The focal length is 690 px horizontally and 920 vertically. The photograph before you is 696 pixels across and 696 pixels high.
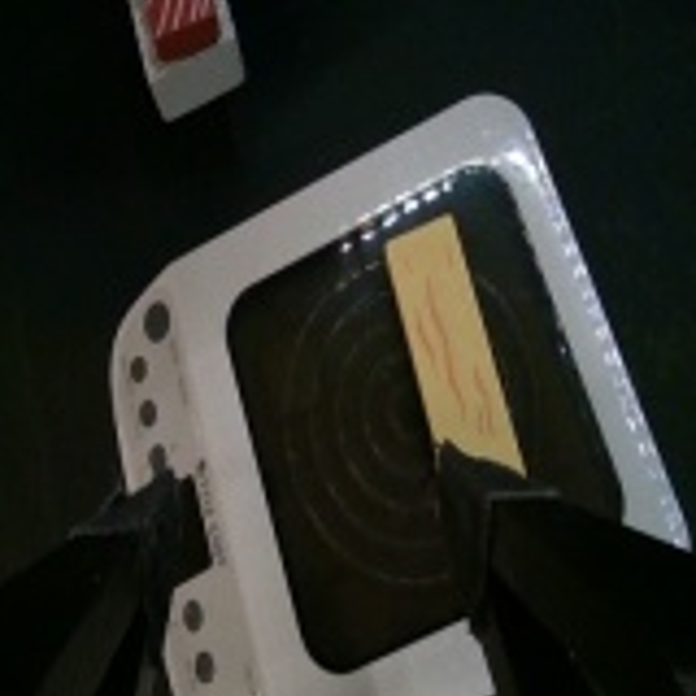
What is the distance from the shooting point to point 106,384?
0.27 m

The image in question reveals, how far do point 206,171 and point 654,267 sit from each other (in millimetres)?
175

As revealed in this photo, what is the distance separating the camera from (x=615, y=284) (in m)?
0.26

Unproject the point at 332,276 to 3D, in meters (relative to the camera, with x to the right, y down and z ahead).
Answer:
(-0.006, -0.020, 0.264)

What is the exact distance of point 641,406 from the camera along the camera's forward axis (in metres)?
0.25

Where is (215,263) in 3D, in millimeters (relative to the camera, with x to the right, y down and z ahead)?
(-53, -25, 268)

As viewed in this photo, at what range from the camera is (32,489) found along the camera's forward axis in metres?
0.26

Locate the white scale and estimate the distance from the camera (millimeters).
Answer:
(206, 371), 255 millimeters

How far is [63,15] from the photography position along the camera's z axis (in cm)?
31.8

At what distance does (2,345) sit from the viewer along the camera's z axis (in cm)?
27.8

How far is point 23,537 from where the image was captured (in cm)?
26.0

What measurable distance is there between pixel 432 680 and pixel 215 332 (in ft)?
0.40

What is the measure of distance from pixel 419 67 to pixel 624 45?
0.251ft

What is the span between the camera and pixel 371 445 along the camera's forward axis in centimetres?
24.6

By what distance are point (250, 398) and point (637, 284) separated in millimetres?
143
